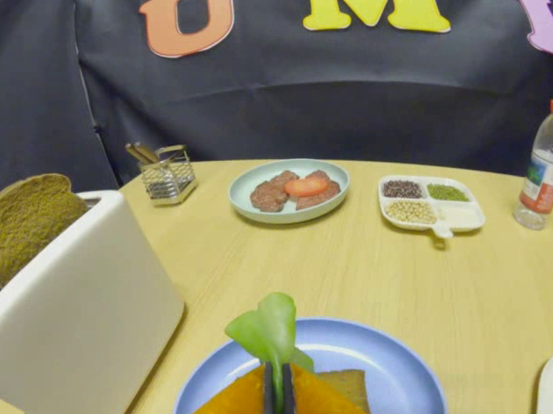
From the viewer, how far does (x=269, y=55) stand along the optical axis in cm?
64.2

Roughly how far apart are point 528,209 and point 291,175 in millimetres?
415

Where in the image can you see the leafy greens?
(266,332)

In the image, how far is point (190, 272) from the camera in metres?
0.343

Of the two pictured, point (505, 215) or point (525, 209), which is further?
point (505, 215)

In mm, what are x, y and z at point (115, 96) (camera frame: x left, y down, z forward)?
(533, -442, 785)

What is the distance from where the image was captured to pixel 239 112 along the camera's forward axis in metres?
0.745

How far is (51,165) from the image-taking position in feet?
2.398

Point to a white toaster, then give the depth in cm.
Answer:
(66,336), 13.2 cm

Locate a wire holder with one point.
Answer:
[167,174]

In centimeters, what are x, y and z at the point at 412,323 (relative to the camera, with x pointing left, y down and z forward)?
(-12.8, 12.3, 22.9)

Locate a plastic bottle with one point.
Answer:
(545,166)

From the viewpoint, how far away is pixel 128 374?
0.581ft

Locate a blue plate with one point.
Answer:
[399,375]

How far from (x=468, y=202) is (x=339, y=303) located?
0.944 ft

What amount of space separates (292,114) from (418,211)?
0.463 m

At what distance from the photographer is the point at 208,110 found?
76.3 centimetres

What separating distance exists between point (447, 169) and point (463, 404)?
0.524 metres

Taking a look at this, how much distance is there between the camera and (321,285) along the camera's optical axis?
297 mm

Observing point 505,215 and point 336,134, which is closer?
point 505,215

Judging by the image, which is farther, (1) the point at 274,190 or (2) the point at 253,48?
(2) the point at 253,48

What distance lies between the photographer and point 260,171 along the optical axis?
1.803 feet
